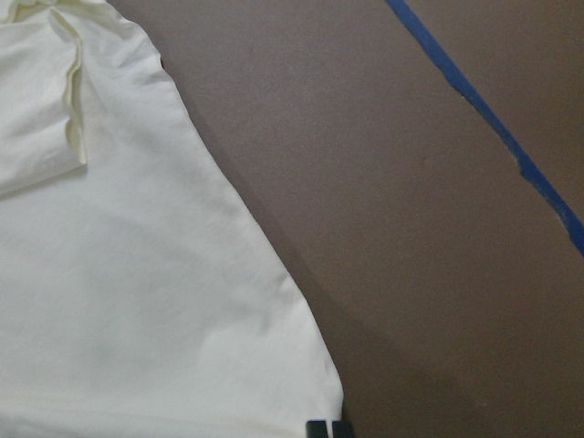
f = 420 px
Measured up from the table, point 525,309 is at 0 cm.
